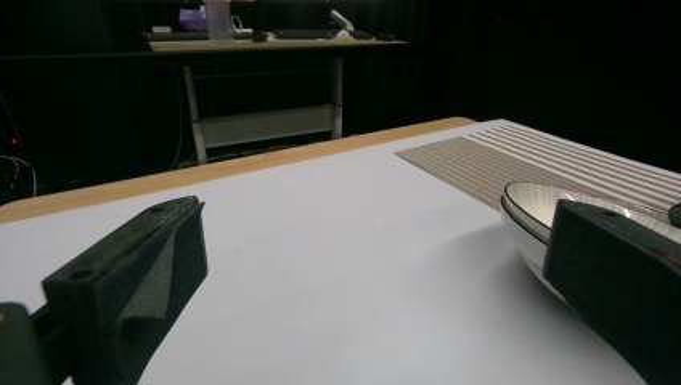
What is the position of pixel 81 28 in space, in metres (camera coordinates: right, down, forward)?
(-0.897, -0.571, 1.194)

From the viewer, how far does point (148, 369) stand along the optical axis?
0.209m

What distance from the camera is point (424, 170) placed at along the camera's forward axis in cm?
47.5

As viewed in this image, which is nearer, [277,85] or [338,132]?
[277,85]

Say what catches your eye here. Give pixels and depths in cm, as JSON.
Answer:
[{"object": "height-adjustable desk", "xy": [265, 48], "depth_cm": 115.5}]

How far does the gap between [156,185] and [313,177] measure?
0.199m

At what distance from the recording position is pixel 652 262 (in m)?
0.061

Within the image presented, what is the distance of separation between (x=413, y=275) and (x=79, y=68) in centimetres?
111.6

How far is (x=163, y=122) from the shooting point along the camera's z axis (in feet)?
5.290

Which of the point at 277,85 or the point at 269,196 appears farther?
the point at 277,85

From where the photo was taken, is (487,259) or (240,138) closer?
(487,259)

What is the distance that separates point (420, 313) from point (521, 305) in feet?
0.265

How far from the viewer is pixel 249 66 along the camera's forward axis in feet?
5.525

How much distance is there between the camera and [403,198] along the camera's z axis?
40.7 cm

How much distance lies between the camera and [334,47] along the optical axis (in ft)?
4.154

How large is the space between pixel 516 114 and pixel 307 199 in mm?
1009

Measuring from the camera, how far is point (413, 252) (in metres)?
0.320

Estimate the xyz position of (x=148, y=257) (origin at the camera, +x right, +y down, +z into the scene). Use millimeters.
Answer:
(-37, 13, 68)
